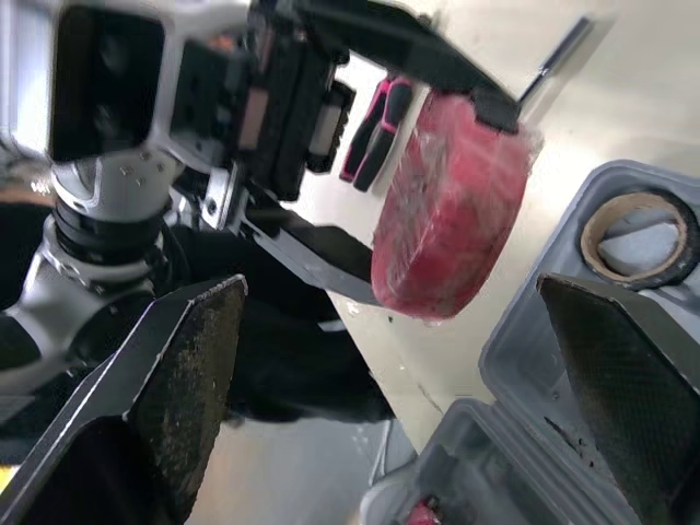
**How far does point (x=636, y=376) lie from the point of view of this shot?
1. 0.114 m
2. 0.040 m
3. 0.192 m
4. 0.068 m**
4.

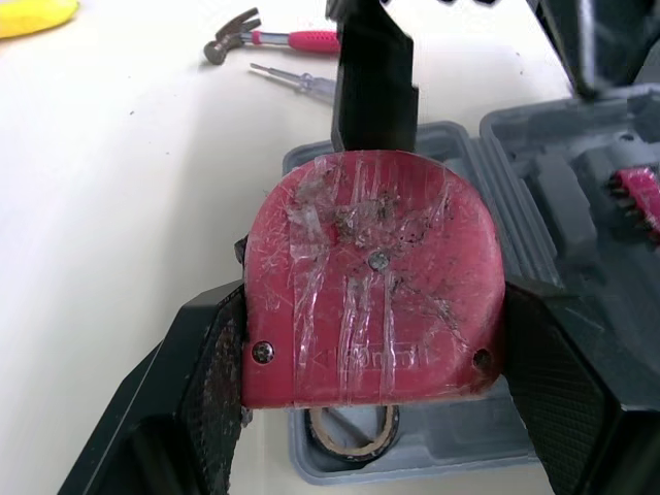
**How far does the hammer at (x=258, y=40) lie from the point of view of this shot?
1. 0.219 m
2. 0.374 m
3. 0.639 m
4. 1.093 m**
2.

